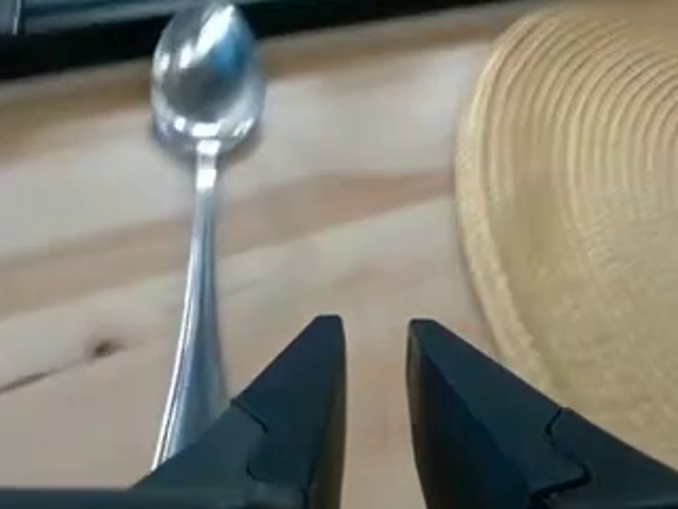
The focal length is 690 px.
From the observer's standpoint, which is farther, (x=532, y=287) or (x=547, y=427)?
(x=532, y=287)

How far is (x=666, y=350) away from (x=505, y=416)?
0.577 ft

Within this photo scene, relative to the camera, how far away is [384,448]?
0.188 metres

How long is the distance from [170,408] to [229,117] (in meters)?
0.114

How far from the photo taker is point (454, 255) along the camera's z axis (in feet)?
0.773

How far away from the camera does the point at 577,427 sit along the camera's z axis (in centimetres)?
7.2

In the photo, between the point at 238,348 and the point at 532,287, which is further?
the point at 532,287

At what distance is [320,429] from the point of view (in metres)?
0.069

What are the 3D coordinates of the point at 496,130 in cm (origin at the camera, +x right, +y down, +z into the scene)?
(6.4, -5.1, 28.0)

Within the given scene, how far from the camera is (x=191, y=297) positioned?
0.207 metres

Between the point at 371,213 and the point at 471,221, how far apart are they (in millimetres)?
36

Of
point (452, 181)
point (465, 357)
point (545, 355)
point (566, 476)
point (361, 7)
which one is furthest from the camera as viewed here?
point (361, 7)

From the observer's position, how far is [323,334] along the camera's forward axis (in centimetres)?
9.9

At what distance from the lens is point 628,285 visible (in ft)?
0.787

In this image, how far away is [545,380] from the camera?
8.27 inches

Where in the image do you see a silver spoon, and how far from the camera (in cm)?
(206,166), 24.1 cm

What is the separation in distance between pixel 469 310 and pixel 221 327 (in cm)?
7.9

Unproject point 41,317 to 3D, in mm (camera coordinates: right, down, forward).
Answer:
(-85, 18, 193)
